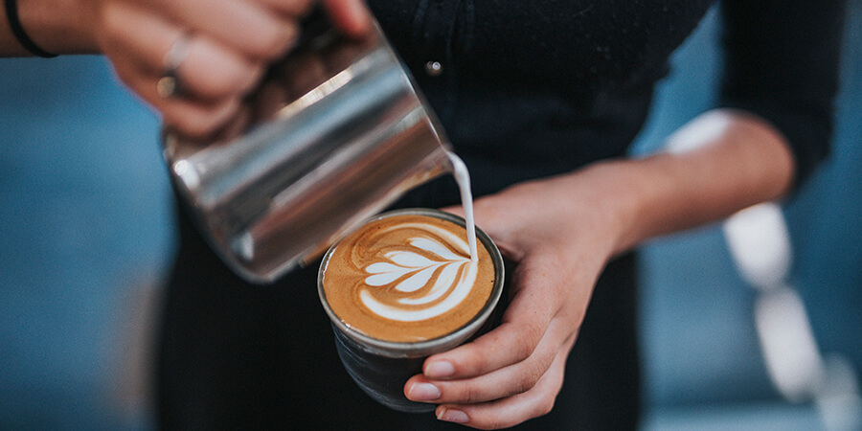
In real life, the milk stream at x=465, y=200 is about 2.0 inches long.
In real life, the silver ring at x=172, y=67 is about 0.9 inches long.
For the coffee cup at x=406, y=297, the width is 3.1 inches.
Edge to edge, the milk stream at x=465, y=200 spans 0.2 inches.
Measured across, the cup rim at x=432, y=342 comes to 3.1 inches.
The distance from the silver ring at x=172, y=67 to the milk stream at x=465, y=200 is 6.2 inches.
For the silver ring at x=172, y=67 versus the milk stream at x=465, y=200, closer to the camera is the silver ring.
